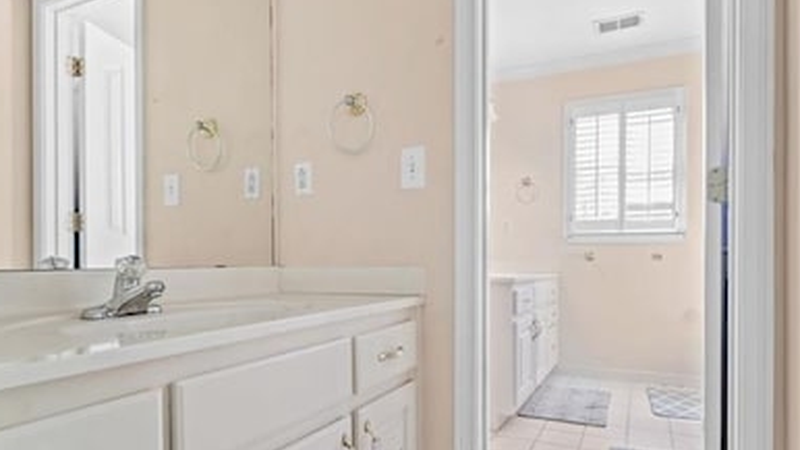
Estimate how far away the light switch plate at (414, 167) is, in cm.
147.4
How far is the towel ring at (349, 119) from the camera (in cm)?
155.7
